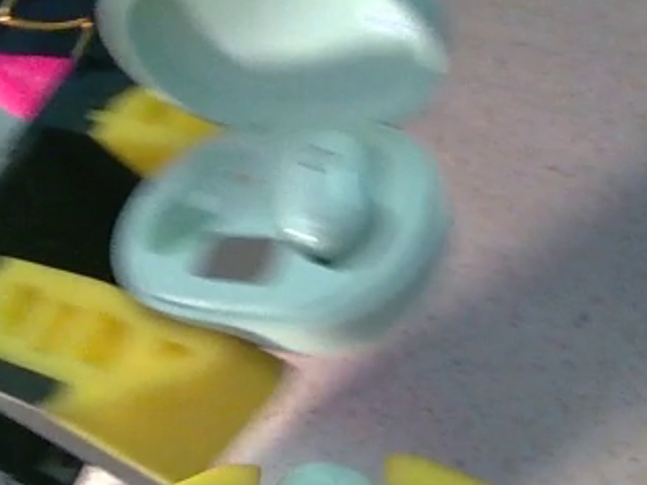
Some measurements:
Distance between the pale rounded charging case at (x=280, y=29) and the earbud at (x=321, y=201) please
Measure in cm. 3.6 cm
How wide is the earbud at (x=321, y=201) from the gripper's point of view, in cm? 1.5 cm
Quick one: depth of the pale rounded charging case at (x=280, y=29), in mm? 141 mm
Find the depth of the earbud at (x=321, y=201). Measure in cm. 12.3 cm
